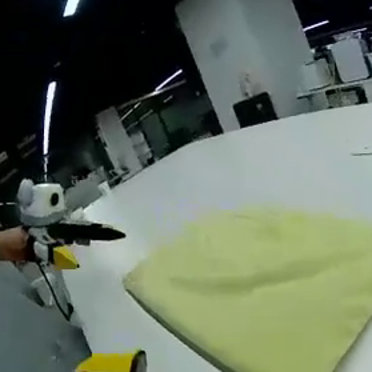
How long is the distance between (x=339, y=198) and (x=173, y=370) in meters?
0.32

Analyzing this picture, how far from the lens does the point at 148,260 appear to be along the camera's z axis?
47.1cm

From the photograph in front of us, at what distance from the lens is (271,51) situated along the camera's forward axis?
2699 millimetres

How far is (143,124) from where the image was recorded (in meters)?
5.90

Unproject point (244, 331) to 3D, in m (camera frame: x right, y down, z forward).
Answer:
(0.047, 0.129, 0.223)

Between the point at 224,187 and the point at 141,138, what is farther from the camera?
the point at 141,138

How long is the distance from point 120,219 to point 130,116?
546.2cm

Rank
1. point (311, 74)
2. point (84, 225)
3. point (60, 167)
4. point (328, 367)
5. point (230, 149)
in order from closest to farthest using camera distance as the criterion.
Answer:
point (328, 367), point (84, 225), point (230, 149), point (311, 74), point (60, 167)

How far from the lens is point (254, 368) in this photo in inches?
7.11

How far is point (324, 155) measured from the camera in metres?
0.55

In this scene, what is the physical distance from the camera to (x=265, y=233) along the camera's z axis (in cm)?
35.7

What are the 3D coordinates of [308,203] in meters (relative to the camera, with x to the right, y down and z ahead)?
(0.181, 0.024, 0.389)

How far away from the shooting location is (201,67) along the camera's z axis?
3.35 m

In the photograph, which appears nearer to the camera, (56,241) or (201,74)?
(56,241)

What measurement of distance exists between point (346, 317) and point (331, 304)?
0.068 ft

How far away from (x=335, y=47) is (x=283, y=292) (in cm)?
250.8

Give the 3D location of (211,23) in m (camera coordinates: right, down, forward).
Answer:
(0.144, -1.902, 2.918)

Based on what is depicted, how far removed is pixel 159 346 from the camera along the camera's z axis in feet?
0.88

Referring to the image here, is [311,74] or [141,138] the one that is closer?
[311,74]

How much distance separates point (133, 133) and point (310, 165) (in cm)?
586.0

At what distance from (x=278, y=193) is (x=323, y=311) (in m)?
0.30

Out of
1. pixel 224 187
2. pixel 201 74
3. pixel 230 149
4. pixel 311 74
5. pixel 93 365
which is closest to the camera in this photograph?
pixel 93 365

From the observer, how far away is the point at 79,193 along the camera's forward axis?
2.50 m
